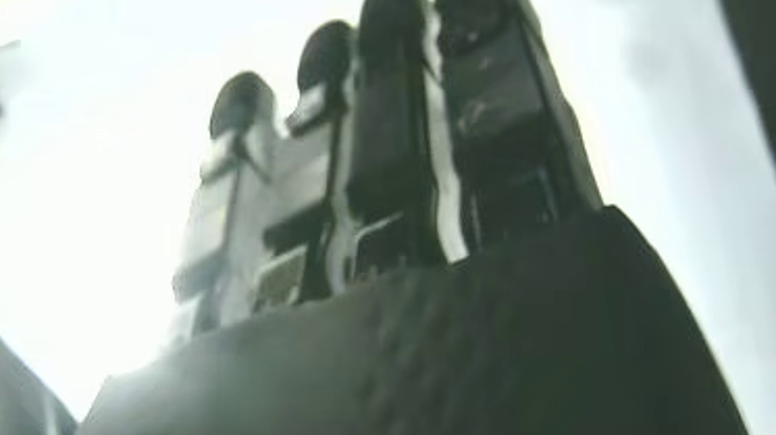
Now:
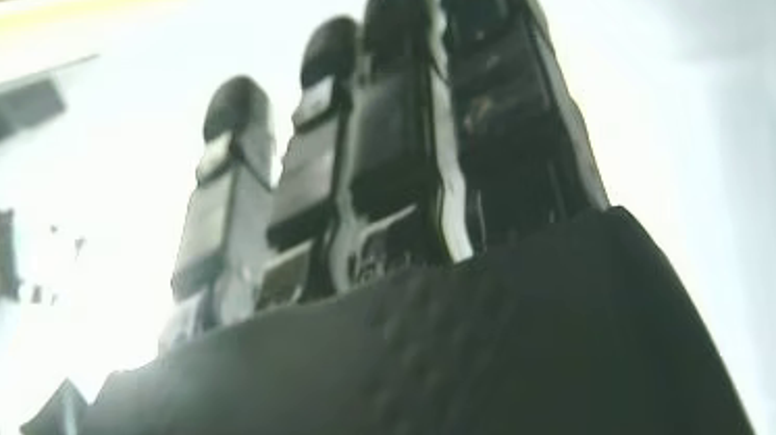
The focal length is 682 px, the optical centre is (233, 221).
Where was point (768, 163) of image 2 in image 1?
[692, 97]
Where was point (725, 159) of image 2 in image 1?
[649, 97]
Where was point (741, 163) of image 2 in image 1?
[666, 99]
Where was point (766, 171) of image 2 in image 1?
[691, 105]
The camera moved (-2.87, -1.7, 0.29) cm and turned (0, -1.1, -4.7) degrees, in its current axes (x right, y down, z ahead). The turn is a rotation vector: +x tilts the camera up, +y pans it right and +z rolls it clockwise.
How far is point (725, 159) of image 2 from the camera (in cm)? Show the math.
Match in image 1: (649, 97)
Lens distortion: small
Corrected for the turn = (649, 97) rotated by (0, 1.1, 4.7) degrees = (676, 131)
Shift in x = 676 - 725 = -49 px
Pixels from centre = 676 - 233 = 443 px
Depth = (focal length * move right - pixels from centre * move ahead) / shift = (682 * (-2.87) - 443 * 0.29) / (-49) = (-1957.34 - 128.47) / (-49) = -2085.81 / (-49) = 42.6 cm
